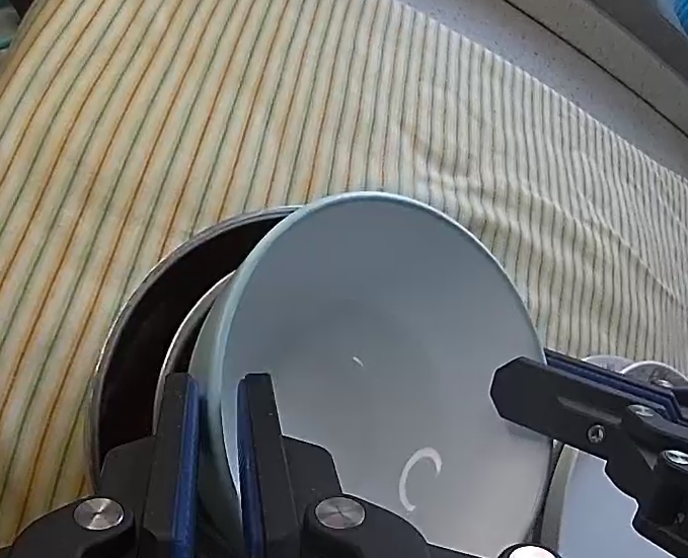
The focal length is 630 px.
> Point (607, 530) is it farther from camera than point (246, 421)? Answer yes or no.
yes
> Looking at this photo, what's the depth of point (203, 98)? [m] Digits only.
0.276
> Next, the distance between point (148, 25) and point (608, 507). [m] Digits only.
0.310
